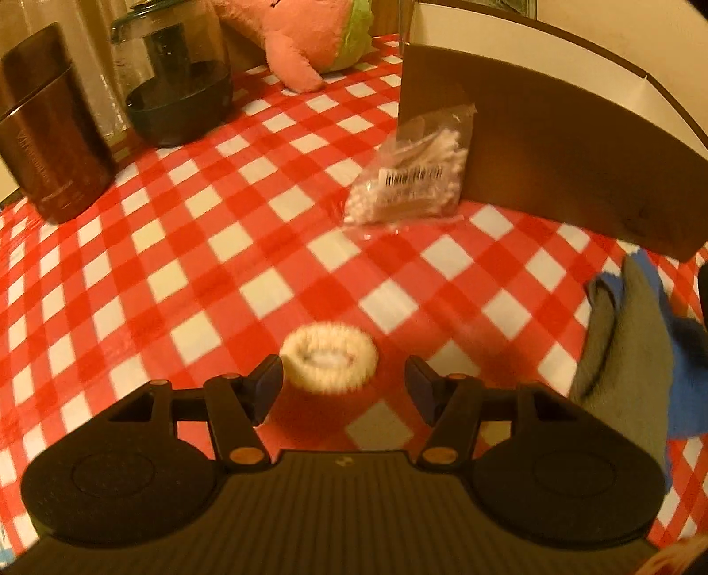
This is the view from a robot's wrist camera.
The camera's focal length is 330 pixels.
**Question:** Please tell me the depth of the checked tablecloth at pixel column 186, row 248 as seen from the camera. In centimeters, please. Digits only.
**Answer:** 22.4

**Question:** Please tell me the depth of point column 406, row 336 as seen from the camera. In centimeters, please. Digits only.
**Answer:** 18.8

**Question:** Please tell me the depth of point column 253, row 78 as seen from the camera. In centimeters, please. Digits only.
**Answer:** 36.6

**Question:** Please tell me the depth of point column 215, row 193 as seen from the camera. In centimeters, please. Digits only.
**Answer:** 25.2

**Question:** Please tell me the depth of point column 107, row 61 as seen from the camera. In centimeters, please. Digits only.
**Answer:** 69.0

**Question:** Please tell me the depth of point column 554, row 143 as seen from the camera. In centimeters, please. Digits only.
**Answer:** 17.2

